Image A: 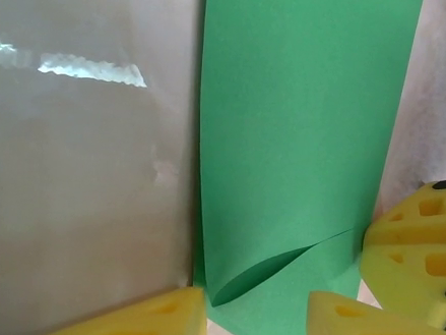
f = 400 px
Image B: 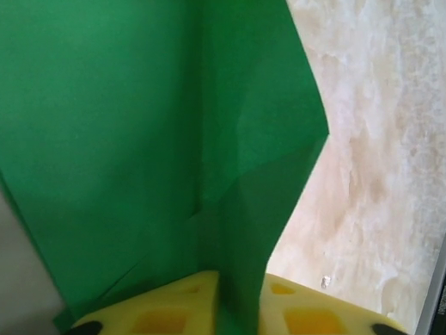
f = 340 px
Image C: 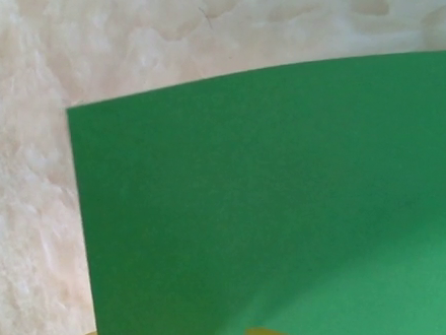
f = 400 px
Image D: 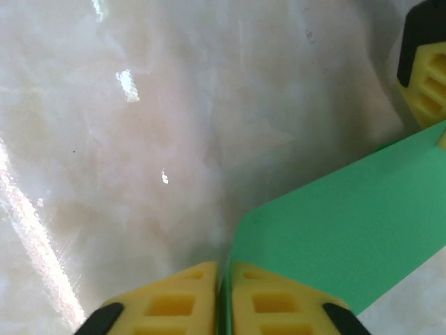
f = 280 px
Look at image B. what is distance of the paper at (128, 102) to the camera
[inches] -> 3.3 inches
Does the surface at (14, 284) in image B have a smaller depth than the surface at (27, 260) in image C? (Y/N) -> Y
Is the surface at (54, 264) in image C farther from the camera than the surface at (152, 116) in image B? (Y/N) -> Y
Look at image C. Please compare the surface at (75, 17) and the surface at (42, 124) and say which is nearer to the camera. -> the surface at (75, 17)
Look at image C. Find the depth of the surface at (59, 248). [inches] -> 13.8 inches
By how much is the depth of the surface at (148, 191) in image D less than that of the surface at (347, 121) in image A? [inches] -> 1.0 inches
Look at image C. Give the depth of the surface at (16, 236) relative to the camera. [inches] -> 16.4 inches
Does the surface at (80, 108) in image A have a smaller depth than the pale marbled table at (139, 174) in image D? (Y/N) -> Y
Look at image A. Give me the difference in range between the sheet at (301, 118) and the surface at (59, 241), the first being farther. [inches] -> 1.3 inches
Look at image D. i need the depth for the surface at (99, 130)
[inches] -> 3.7 inches
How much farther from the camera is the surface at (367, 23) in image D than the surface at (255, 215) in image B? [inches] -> 1.4 inches
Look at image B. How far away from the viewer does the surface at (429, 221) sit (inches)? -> 12.8 inches
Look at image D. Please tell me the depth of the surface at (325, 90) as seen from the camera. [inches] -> 4.7 inches
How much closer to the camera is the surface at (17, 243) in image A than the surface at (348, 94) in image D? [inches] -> 2.1 inches
